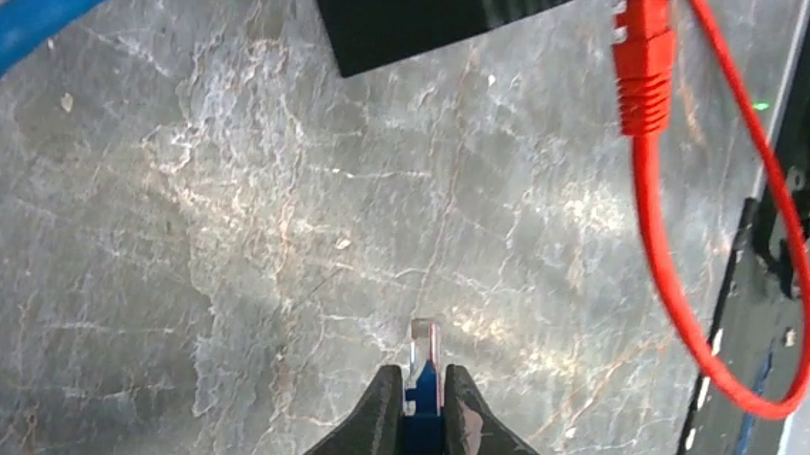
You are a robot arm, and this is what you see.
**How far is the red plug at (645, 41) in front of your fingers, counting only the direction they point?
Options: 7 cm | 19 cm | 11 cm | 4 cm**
4 cm

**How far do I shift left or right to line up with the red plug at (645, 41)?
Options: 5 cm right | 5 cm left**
5 cm right

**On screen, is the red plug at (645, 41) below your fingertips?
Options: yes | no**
no

